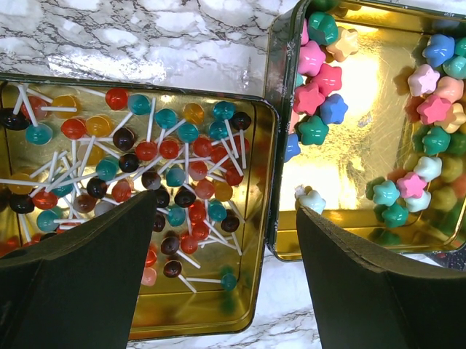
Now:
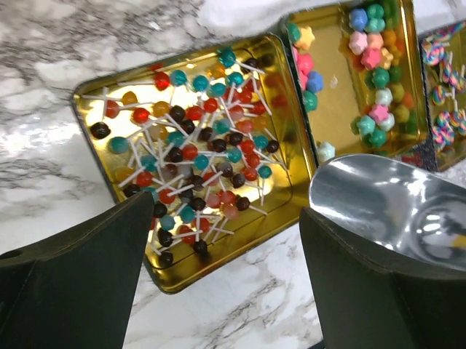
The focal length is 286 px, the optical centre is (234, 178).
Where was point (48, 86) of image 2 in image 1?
[202, 11]
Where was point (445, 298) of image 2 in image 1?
on the gripper
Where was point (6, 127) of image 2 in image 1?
[149, 44]
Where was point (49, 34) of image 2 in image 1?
out of view
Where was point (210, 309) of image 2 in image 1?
[268, 302]
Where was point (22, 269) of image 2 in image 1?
on the gripper
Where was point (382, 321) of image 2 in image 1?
on the gripper
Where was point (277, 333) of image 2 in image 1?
out of view
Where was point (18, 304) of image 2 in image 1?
on the gripper
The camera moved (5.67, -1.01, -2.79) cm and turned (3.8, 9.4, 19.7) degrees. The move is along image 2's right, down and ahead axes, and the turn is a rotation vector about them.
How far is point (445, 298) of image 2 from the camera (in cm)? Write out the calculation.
In image 1: it moves with the camera, so can't triangulate
Depth: about 4.7 cm
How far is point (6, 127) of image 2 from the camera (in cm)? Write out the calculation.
In image 1: (149, 44)
Lens distortion: small
With the camera's turn undone = (149, 44) rotated by (-3.8, -9.4, -19.7) degrees = (58, 103)
Parallax in x = 58 - 6 = 52 px
Pixels from centre = 58 - 234 = -176 px
Depth = (focal length * move right - pixels from centre * move ahead) / parallax = (286 * 5.67 - (-176) * (-2.79)) / 52 = (1621.62 - 491.04) / 52 = 1130.58 / 52 = 21.7 cm
